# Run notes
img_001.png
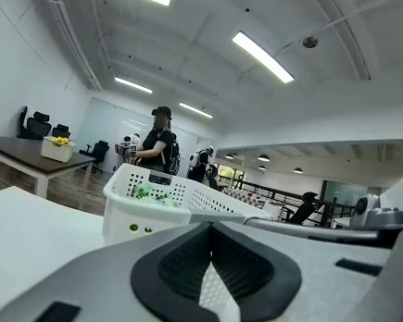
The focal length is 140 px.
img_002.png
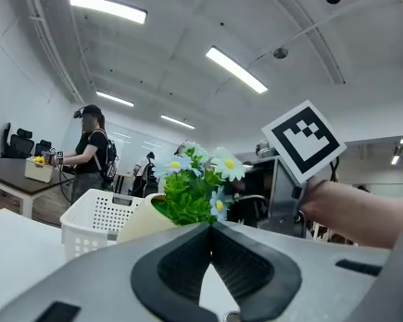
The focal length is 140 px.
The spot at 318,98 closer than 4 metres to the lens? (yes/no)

Yes

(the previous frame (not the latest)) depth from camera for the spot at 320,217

The spot at 320,217 sits about 2.02 metres away.

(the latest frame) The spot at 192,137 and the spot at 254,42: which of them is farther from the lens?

The spot at 192,137 is the farther one.

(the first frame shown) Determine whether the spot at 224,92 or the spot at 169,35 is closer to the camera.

The spot at 169,35 is nearer the lens.

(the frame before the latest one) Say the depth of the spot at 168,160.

That's 1.54 metres.

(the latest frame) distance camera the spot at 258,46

About 2.02 metres from the camera.

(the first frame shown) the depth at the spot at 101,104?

Close to 4.27 metres.

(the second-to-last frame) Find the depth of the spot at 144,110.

4.93 metres, roughly.

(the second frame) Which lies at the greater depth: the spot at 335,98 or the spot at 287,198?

The spot at 335,98.

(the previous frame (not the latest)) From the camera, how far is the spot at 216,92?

Roughly 4.62 metres from the viewpoint.

